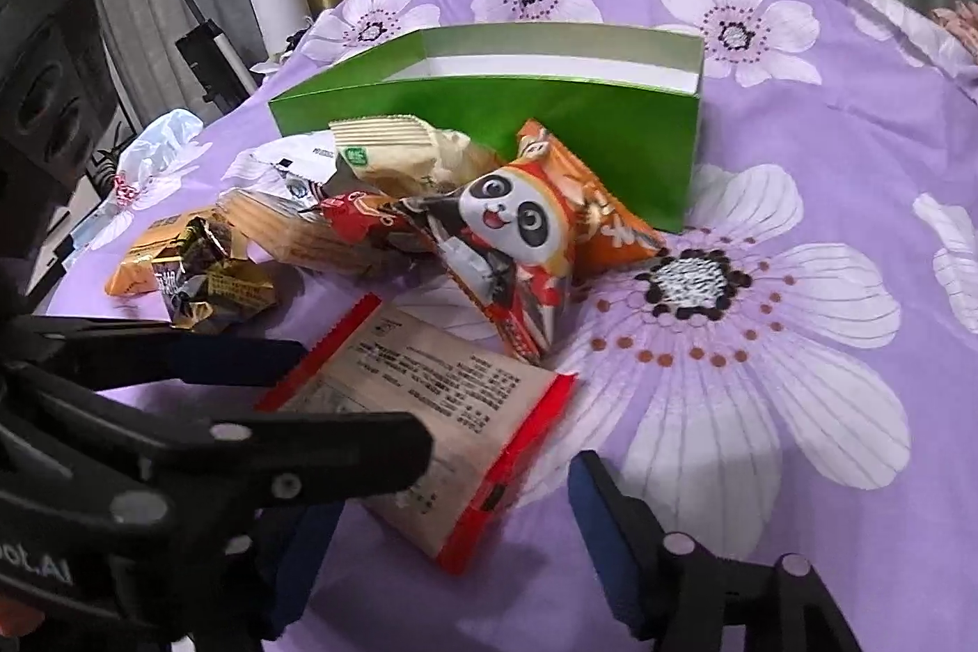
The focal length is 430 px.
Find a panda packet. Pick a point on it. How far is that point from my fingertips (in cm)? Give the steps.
Where the fingertips would meet: pixel (465, 468), depth: about 12.9 cm
Panda packet: pixel (503, 233), depth: about 13.6 cm
Ahead = object depth - fingertip depth = 13.6 - 12.9 = 0.7 cm
Right of the fingertips: about 1.2 cm
Down from the fingertips: about -7.5 cm
Distance = sqrt(ahead^2 + right^2 + down^2) = sqrt(0.7^2 + 1.2^2 + (-7.5)^2) = 7.6 cm
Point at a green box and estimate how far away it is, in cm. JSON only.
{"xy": [616, 92], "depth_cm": 14.4}
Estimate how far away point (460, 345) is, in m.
0.146
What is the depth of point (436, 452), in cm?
12.2
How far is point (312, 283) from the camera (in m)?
0.199
